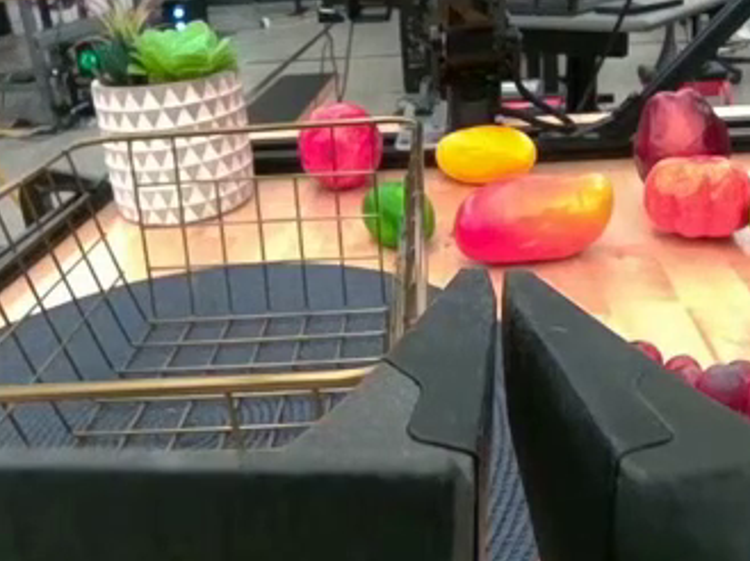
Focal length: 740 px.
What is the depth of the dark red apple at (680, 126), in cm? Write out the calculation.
Real size ≈ 6.7 cm
Edges: (634, 139), (715, 118)
Apparent size = √((715 − 634)² + (139 − 118)²) = 84 px
Depth = focal length × real size / apparent size = 740 × 6.7 / 84 = 59.0 cm
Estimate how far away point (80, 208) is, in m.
0.678
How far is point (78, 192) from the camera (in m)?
0.694
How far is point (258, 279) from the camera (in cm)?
53.9
